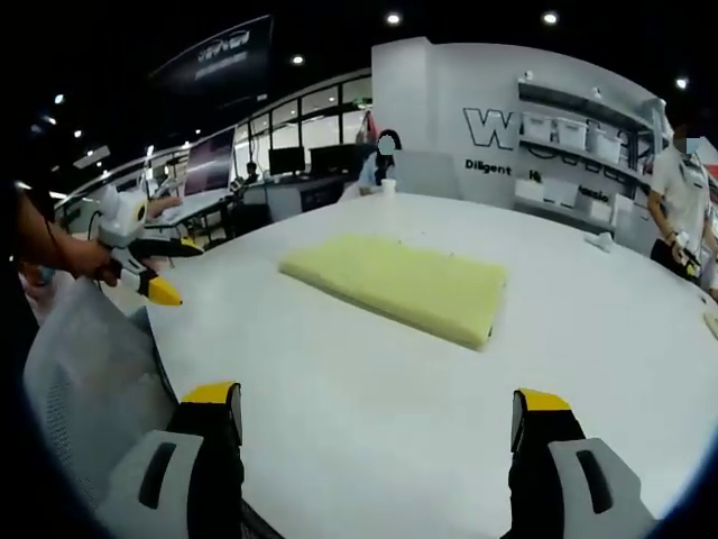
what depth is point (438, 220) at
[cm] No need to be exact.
70
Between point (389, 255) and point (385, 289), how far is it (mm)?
138
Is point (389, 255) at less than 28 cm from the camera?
Nope.
